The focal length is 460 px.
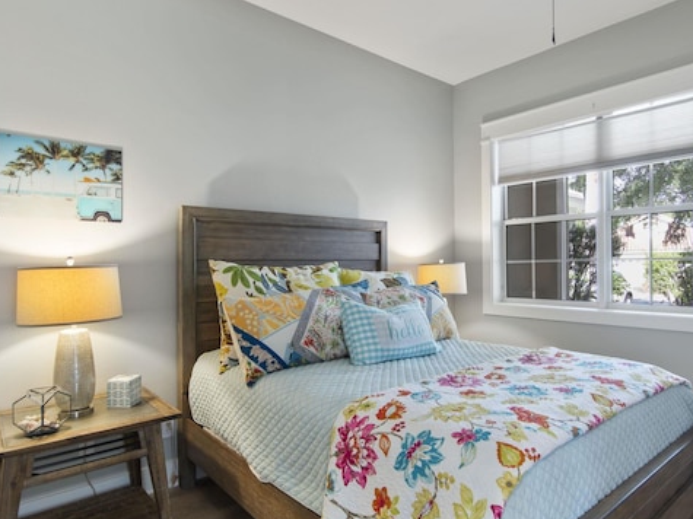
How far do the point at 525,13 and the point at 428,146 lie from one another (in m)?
1.26

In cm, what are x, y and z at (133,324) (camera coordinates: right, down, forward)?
(-109, 33, 239)

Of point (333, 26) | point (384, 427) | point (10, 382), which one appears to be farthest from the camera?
point (333, 26)

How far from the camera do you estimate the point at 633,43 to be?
2.92 metres

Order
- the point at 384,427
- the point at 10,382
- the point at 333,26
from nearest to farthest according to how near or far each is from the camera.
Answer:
the point at 384,427 < the point at 10,382 < the point at 333,26

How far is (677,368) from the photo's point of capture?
108 inches

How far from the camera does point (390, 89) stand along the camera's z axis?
3.61 metres

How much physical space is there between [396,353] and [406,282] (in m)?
0.82

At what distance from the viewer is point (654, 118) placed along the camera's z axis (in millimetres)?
2853

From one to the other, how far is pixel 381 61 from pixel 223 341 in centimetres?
247

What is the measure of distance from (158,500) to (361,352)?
1.04 meters

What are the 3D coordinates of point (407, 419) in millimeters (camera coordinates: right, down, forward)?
(179, 462, 1309)

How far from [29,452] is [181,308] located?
963mm

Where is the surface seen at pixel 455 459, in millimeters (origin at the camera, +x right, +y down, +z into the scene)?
(274, 500, 1123)

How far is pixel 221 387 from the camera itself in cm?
211

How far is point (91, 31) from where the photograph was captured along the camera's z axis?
2300 millimetres

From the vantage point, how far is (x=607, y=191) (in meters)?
3.16

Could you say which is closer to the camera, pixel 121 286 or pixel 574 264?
pixel 121 286

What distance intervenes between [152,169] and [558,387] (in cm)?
218

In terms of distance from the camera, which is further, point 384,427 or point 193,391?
point 193,391

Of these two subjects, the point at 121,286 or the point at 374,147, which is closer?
the point at 121,286

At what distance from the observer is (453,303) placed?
4.04 m

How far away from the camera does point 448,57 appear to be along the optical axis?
11.5ft
